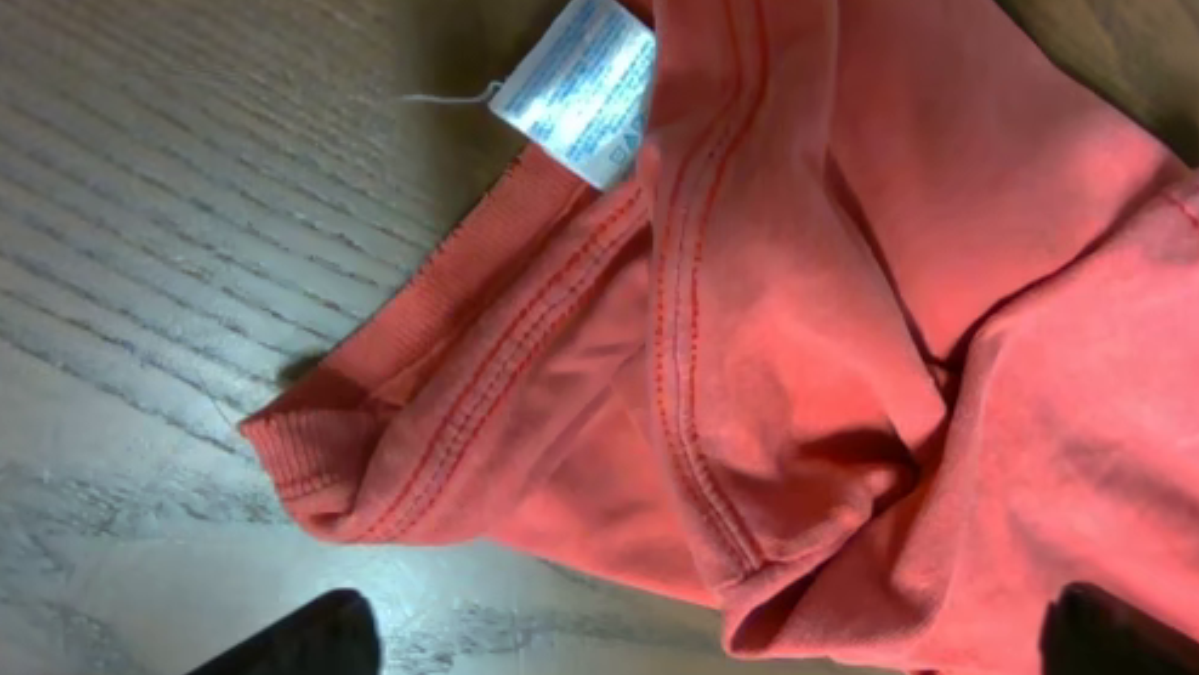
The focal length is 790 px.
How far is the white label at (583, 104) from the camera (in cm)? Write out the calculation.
True size ≈ 3.1 cm
Edge pixels: (548, 150), (646, 26)
Apparent size = √((646 - 548)² + (150 - 26)²) = 158 px
Distance from the camera = focal length · true size / apparent size = 790 · 3.1 / 158 = 15.5 cm
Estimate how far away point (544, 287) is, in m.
0.163
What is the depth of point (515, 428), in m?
0.165
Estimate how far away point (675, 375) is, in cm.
15.7
